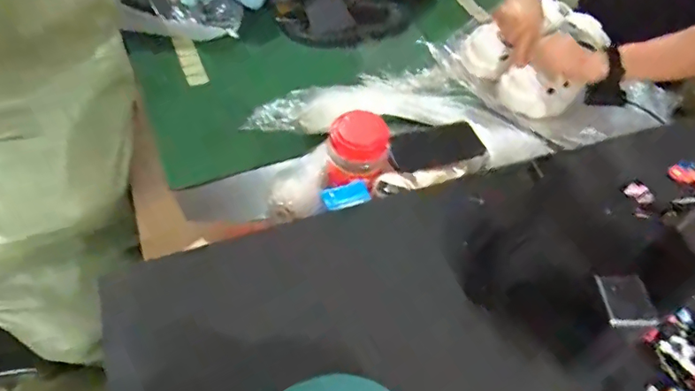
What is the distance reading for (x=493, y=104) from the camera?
94.9 centimetres

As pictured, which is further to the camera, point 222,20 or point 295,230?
point 222,20

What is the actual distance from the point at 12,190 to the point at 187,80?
1.261ft

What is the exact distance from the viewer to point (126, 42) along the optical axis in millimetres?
905

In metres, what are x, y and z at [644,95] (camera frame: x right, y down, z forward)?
(0.572, -0.192, 0.953)

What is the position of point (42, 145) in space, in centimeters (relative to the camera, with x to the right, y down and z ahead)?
(-42.6, -7.0, 69.0)

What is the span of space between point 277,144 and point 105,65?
0.327 metres

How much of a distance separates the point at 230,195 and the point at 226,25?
15.14 inches

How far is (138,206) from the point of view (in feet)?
2.678

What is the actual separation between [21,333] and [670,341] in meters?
0.939

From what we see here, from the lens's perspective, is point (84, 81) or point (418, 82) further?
point (418, 82)

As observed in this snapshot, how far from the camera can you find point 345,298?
760 millimetres

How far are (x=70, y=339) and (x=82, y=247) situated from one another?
19.7 cm

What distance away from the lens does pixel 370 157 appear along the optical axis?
746 mm

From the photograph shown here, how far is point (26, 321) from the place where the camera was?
31.55 inches

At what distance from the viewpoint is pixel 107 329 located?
827 millimetres

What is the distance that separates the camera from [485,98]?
3.091 feet

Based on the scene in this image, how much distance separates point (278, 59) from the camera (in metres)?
1.141

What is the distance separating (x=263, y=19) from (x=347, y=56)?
21.6 cm

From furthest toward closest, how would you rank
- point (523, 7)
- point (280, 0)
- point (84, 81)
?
1. point (280, 0)
2. point (523, 7)
3. point (84, 81)

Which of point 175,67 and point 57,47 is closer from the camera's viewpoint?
point 57,47

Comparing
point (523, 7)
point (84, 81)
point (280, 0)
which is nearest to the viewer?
point (84, 81)

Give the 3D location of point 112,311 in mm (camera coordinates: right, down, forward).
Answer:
(-385, 191, 810)
